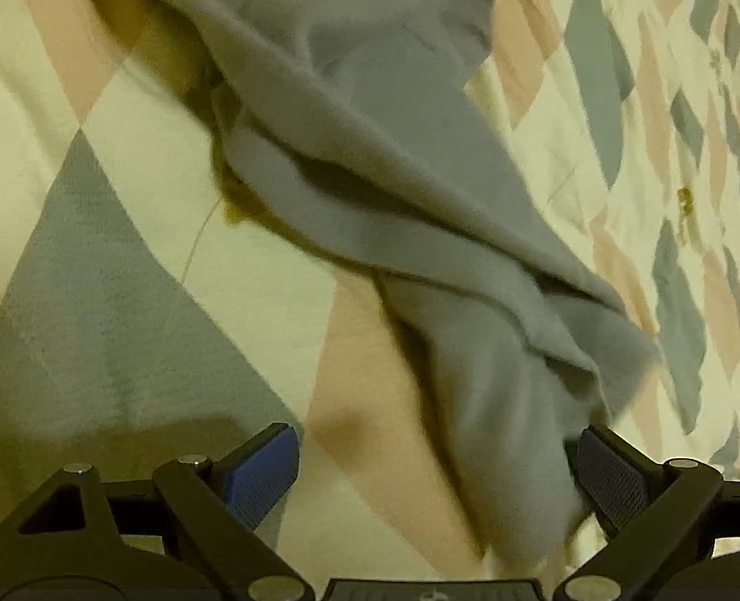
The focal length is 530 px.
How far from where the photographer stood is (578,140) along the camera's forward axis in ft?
1.073

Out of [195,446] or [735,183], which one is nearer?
[195,446]

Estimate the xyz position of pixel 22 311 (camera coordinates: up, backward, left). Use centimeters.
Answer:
(-0.2, -12.5, 9.6)

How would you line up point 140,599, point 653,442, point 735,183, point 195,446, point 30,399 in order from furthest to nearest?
point 735,183 > point 653,442 > point 195,446 > point 30,399 > point 140,599

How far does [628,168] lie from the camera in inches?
14.95

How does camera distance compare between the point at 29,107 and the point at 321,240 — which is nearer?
the point at 29,107

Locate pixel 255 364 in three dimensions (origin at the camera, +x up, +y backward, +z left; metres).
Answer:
(-0.020, -0.170, 0.037)

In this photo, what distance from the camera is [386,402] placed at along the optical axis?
0.662ft

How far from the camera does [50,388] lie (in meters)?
0.127

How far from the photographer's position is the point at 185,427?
0.151m

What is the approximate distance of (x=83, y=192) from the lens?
0.139 m

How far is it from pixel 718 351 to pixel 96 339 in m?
0.566

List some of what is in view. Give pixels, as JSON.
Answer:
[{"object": "grey garment", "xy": [326, 66]}]

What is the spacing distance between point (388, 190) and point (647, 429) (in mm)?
286

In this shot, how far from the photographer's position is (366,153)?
17.5 centimetres

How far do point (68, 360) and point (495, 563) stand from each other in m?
0.201

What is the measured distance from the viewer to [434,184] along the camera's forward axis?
0.187m

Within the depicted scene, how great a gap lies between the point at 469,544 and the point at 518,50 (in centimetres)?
27.3
